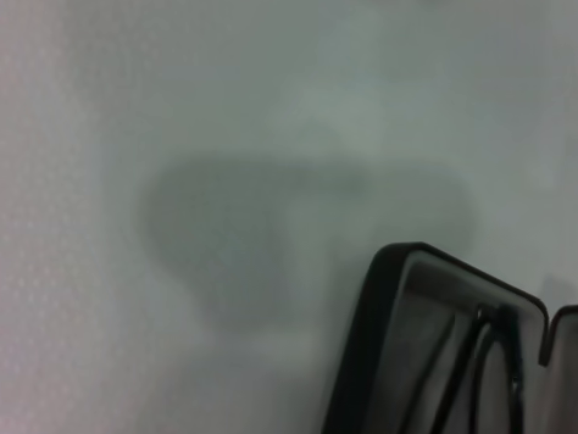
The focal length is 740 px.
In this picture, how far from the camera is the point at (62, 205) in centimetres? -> 18.7 cm
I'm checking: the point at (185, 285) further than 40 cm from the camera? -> no
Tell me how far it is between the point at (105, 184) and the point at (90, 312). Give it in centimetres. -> 3.2 cm
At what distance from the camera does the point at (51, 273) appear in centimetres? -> 18.5 cm
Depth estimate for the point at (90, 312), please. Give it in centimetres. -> 18.8 cm
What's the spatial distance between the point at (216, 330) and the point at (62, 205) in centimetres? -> 5.2 cm
